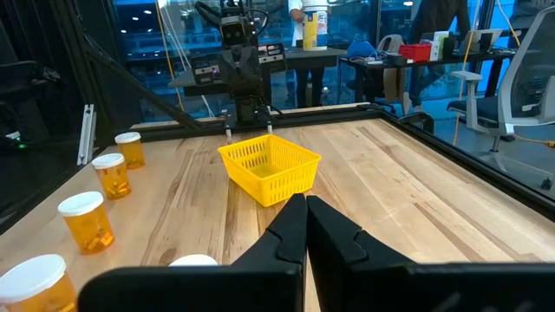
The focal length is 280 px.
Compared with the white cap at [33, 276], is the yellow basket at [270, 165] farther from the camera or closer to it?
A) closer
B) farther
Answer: B) farther
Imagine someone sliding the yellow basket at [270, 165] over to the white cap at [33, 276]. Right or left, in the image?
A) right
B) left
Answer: B) left
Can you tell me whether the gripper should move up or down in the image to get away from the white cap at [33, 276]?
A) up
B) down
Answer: A) up
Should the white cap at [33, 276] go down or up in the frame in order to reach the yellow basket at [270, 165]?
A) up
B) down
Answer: A) up
